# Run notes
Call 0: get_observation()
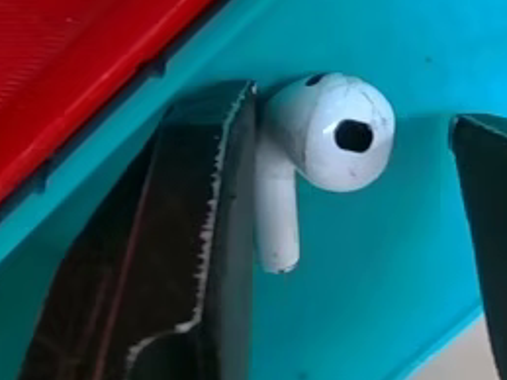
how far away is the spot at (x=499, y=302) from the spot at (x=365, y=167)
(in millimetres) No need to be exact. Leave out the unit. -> 23
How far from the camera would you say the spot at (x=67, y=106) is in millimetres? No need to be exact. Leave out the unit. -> 73
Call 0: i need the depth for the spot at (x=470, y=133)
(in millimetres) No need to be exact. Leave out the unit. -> 103
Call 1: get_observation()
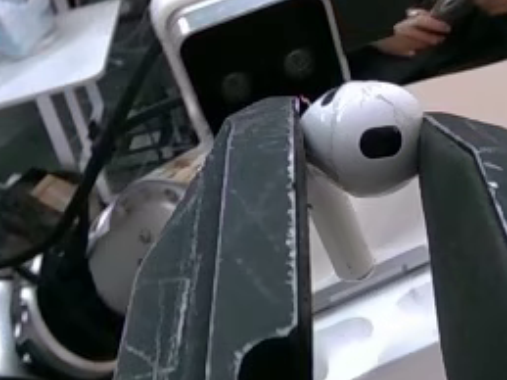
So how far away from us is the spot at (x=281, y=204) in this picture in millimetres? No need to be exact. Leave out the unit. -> 72
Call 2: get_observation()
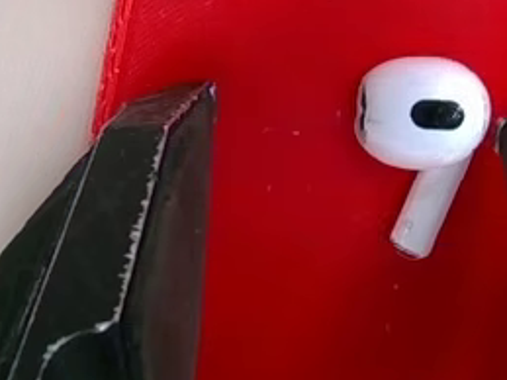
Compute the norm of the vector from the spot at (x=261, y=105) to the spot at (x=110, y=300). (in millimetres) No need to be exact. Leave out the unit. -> 47
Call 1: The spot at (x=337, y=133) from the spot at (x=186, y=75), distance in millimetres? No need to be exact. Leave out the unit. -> 100
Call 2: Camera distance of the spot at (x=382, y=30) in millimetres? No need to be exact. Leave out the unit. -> 103
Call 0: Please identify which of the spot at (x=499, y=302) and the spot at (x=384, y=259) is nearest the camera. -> spot at (x=499, y=302)
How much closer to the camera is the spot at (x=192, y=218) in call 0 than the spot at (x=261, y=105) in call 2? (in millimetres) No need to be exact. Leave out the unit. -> 31
